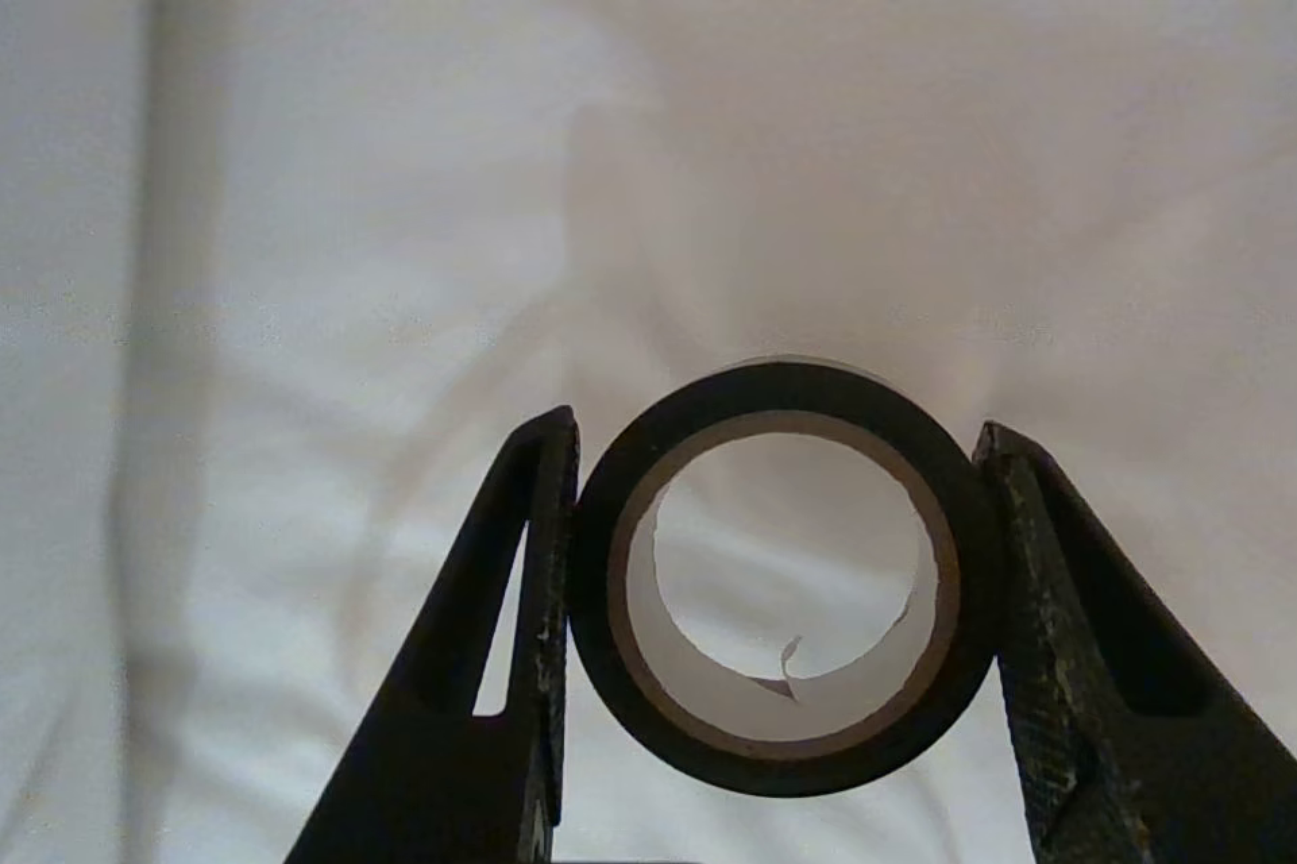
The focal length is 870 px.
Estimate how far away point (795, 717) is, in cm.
12.3
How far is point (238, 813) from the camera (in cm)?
21.3
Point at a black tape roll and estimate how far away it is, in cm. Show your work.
Pixel: (780, 756)
Edges: (775, 797), (793, 362)
Size in the image = √((793 - 775)² + (797 - 362)²) = 435 px
Physical size ≈ 5.8 cm
Distance from the camera = focal length · physical size / size in the image = 870 · 5.8 / 435 = 11.6 cm
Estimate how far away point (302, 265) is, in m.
0.174
